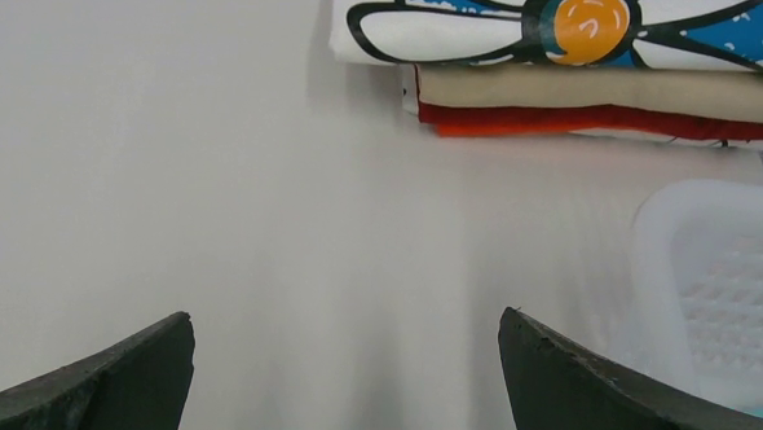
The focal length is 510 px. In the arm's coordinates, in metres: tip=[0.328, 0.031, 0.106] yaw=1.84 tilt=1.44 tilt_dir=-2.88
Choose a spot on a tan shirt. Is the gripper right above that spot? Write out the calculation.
Tan shirt: at (582, 92)
Spot straight below the gripper: (332, 411)
Offset right in the picture: about 0.134 m
Offset up in the picture: about 0.169 m
Picture right, in the arm's axes = (cos(yaw), sin(yaw)) = (cos(1.84), sin(1.84)) = (-0.266, 0.964)
Picture up, in the arm's axes = (-sin(yaw), cos(yaw)) = (-0.964, -0.266)
Move = offset right * picture right + offset up * picture up = 0.134 * (-0.266, 0.964) + 0.169 * (-0.964, -0.266) = (-0.199, 0.084) m
Target = tip + move = (0.328, 0.031) + (-0.199, 0.084) = (0.129, 0.115) m
Length of the move = sqrt((-0.199)^2 + 0.084^2) = 0.216 m
Lined up (within 0.02 m)? 0.216 >= 0.02, so no
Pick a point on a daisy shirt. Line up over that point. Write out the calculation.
Daisy shirt: at (556, 5)
Spot straight below the gripper: (332, 411)
Offset right in the picture: about 0.103 m
Offset up in the picture: about 0.182 m
Picture right, in the arm's axes = (cos(yaw), sin(yaw)) = (cos(1.84), sin(1.84)) = (-0.266, 0.964)
Picture up, in the arm's axes = (-sin(yaw), cos(yaw)) = (-0.964, -0.266)
Move = offset right * picture right + offset up * picture up = 0.103 * (-0.266, 0.964) + 0.182 * (-0.964, -0.266) = (-0.203, 0.051) m
Target = tip + move = (0.328, 0.031) + (-0.203, 0.051) = (0.125, 0.082) m
Length of the move = sqrt((-0.203)^2 + 0.051^2) = 0.209 m
Already lined up (within 0.02 m)? 0.209 >= 0.02, so no
